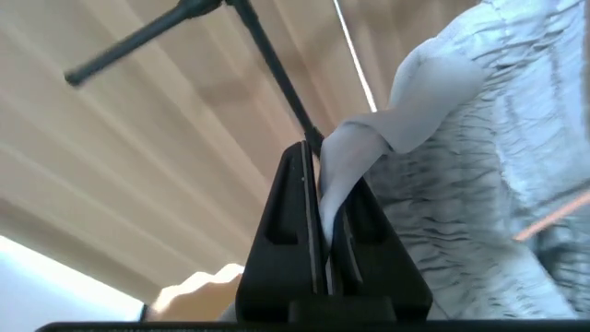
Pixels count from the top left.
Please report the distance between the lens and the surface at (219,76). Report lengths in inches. Maybe 28.0 in.
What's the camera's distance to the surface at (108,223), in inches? It's about 42.8 in away.
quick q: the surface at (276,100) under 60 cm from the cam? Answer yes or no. No
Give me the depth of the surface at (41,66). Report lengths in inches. Approximately 26.7 in.
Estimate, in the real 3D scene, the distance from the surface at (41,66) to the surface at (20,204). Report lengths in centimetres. Straight line: 57.5 cm.
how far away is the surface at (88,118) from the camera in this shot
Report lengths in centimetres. Close to 77.4 cm.
